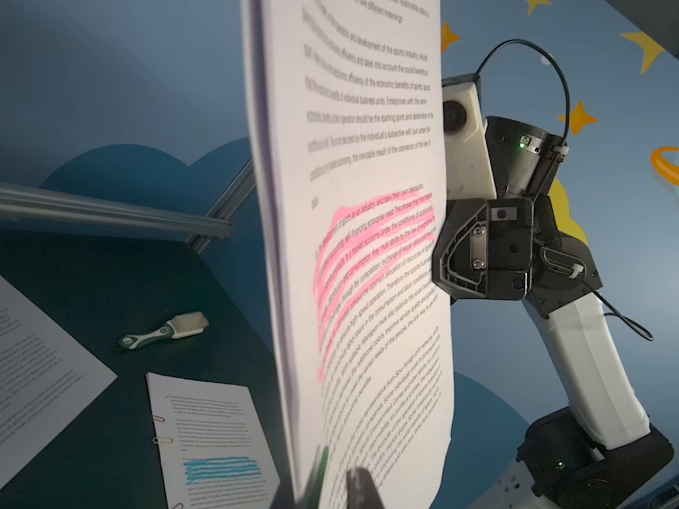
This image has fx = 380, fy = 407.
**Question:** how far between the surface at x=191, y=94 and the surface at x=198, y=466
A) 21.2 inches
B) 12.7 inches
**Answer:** A)

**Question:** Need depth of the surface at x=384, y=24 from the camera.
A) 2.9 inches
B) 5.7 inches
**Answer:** B)

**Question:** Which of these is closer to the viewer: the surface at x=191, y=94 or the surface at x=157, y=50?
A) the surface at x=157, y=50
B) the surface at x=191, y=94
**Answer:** A)

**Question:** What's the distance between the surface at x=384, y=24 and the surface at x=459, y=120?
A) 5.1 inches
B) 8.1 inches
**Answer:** A)

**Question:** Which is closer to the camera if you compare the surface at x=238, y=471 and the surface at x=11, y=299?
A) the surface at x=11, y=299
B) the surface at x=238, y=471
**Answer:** A)

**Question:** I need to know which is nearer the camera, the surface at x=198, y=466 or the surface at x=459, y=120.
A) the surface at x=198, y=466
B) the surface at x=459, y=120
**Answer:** B)

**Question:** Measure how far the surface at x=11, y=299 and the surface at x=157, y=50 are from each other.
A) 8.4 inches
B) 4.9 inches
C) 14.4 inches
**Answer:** C)

